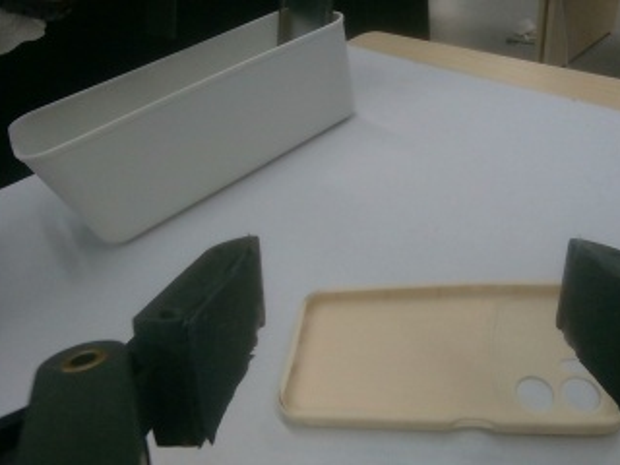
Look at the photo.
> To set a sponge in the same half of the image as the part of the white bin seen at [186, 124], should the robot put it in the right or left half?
Left
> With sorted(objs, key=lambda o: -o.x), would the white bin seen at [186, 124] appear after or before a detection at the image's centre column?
After
